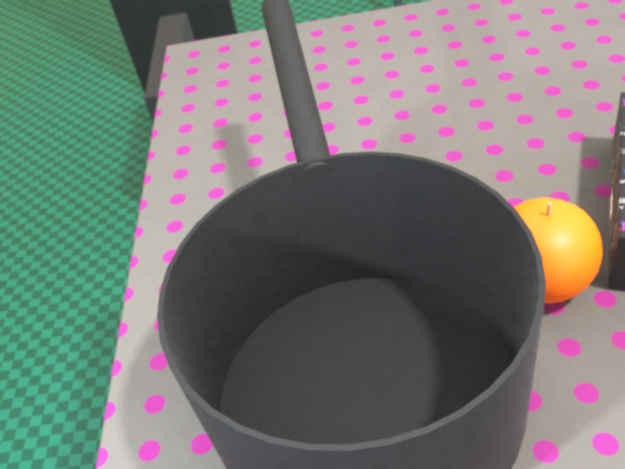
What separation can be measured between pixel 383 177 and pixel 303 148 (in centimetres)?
5.3

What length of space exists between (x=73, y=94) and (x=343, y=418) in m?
2.120

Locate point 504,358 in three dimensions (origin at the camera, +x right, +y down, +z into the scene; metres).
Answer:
(0.120, 0.078, 0.459)

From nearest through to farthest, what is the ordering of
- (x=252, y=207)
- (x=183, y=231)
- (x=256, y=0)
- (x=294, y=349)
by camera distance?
1. (x=252, y=207)
2. (x=294, y=349)
3. (x=183, y=231)
4. (x=256, y=0)

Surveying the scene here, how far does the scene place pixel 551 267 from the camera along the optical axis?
447 millimetres

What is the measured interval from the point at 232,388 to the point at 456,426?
19.5cm

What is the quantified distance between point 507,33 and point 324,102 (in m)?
0.201

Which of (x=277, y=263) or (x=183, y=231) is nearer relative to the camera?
(x=277, y=263)

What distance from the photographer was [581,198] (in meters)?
0.551

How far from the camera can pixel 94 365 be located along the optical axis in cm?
154.7

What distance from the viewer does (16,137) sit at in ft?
7.254

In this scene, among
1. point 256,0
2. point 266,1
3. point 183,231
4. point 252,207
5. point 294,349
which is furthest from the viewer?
point 256,0

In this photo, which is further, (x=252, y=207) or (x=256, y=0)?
(x=256, y=0)

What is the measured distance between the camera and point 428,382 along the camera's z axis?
1.493 feet

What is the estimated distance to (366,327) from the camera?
1.617 feet

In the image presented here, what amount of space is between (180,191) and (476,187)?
299 millimetres

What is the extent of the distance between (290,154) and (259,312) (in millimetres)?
189

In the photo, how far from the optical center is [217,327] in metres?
0.464

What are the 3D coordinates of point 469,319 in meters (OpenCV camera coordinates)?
(0.104, 0.056, 0.484)

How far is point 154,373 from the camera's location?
1.635 feet

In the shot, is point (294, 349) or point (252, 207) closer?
point (252, 207)

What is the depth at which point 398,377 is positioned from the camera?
46.1cm

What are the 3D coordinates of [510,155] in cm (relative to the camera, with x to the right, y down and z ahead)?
(16.2, -6.4, 59.8)
